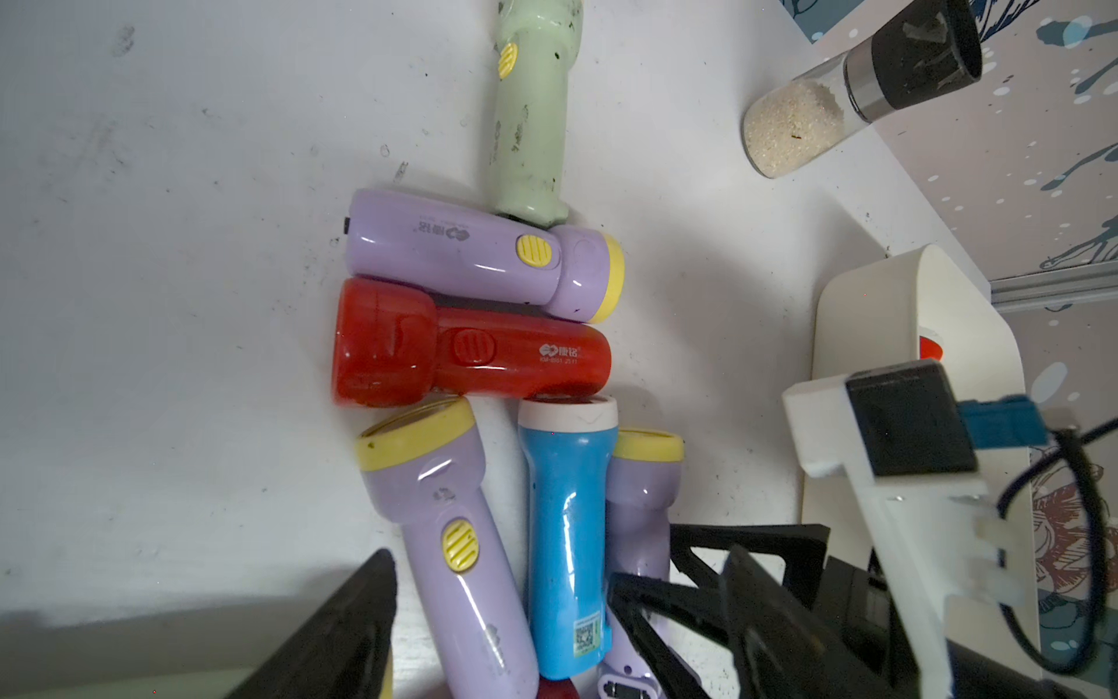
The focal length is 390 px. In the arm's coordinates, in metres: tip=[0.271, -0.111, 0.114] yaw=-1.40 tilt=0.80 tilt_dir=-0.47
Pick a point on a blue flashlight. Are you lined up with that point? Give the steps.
Blue flashlight: pixel (568, 430)
Going straight down, the gripper lands at: (468, 505)
Gap right in the image: about 0.041 m
Gap up in the image: about 0.025 m
Image right, in the arm's axes = (cos(yaw), sin(yaw)) = (cos(-1.40), sin(-1.40)) = (0.170, -0.985)
Image up, in the arm's axes = (-sin(yaw), cos(yaw)) = (0.985, 0.170)
Move = gap right * image right + gap up * image up = 0.041 * (0.170, -0.985) + 0.025 * (0.985, 0.170) = (0.032, -0.036) m
Goal = tip + move = (0.271, -0.111) + (0.032, -0.036) = (0.303, -0.147) m
Distance to move = sqrt(0.032^2 + (-0.036)^2) = 0.048 m
Lined up (within 0.02 m)? 0.048 >= 0.02, so no
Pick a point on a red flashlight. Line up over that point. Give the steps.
Red flashlight: pixel (409, 348)
Going straight down, the gripper lands at: (468, 505)
Gap right in the image: about -0.025 m
Gap up in the image: about 0.054 m
Image right, in the arm's axes = (cos(yaw), sin(yaw)) = (cos(-1.40), sin(-1.40)) = (0.170, -0.985)
Image up, in the arm's axes = (-sin(yaw), cos(yaw)) = (0.985, 0.170)
Move = gap right * image right + gap up * image up = -0.025 * (0.170, -0.985) + 0.054 * (0.985, 0.170) = (0.049, 0.034) m
Goal = tip + move = (0.271, -0.111) + (0.049, 0.034) = (0.320, -0.077) m
Distance to move = sqrt(0.049^2 + 0.034^2) = 0.060 m
Lined up before the move (within 0.02 m)? 0.060 >= 0.02, so no
